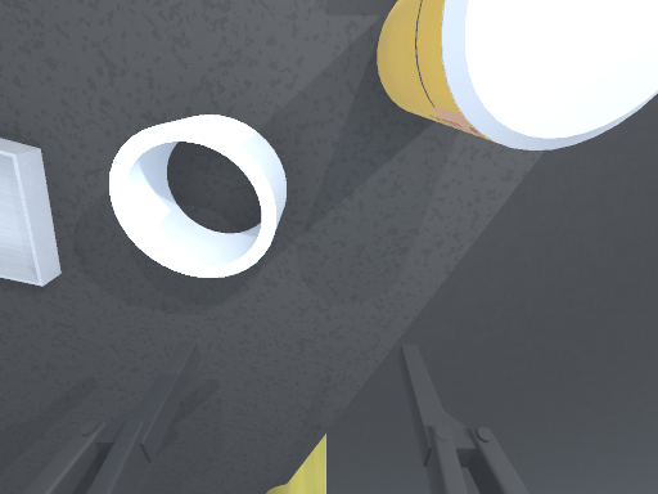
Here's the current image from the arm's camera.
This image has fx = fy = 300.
Q1. sideways offset the can at (522, 66) vs gripper
Measure in cm.
A1. Maybe 6.3 cm to the right.

Q2. What's the fingertip-to-target distance if the target is the surface at (99, 179) in cm?
A2. 18.9 cm from the fingertips.

Q3. Please state the horizontal and vertical adjustment that aligns the gripper's axis with the roll of tape at (163, 216). Measure in cm.
A3. Shift 9.7 cm to the left and 3.9 cm up.

Q4. Approach-axis distance from fingertips to the surface at (10, 429), please. Measure in cm.
A4. Around 10.2 cm forward.

Q5. If I want the fingers aimed exactly at the surface at (10, 429), how do I shift them without going forward in cm?
A5. Correction is 36.5 cm to the left and 24.3 cm down.

